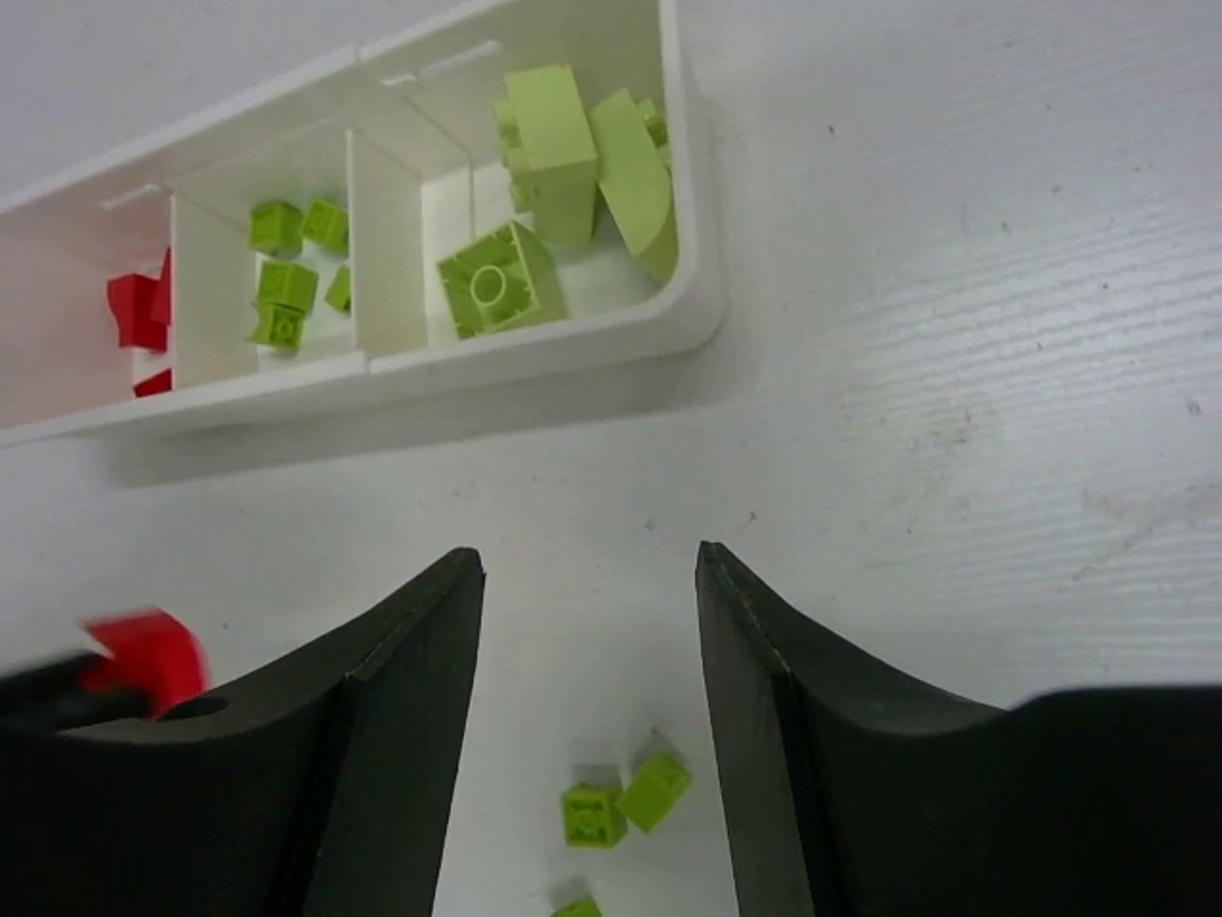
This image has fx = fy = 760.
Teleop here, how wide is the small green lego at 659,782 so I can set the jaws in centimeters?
1.4 centimetres

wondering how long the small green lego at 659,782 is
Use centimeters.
2.1 centimetres

